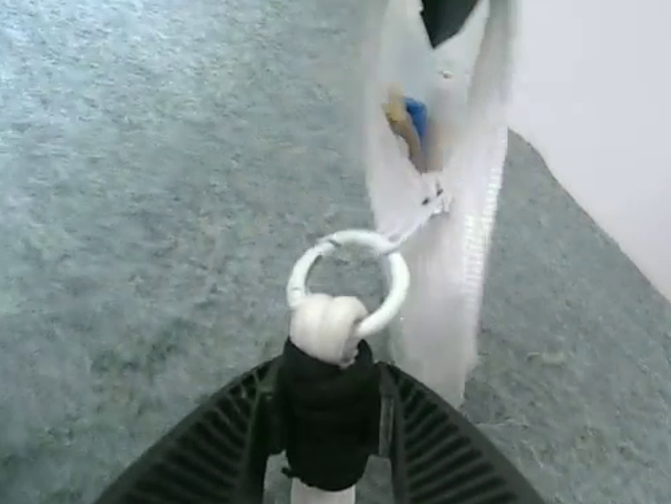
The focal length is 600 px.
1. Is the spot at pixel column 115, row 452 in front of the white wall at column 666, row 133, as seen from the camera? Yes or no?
yes
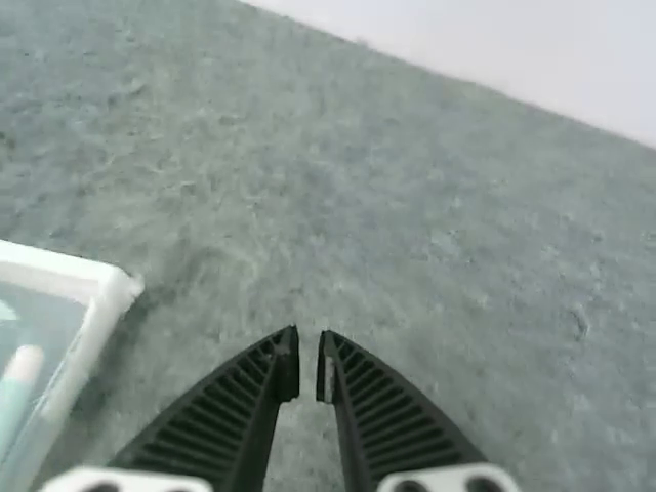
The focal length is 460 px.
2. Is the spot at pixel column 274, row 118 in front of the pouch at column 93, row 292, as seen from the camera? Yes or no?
no
